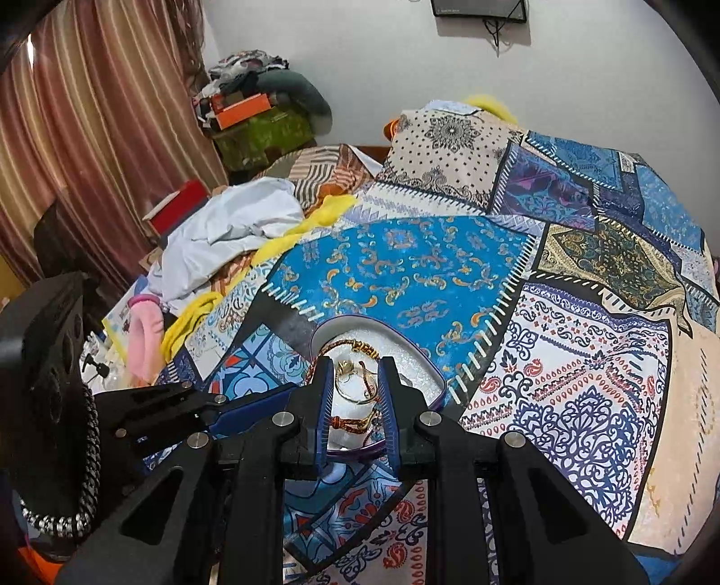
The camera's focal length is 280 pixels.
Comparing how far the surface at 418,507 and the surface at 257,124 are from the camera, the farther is the surface at 257,124.
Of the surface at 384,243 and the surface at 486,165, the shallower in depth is the surface at 384,243.
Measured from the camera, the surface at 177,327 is 488mm away.
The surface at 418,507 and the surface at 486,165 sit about 502mm from each other.
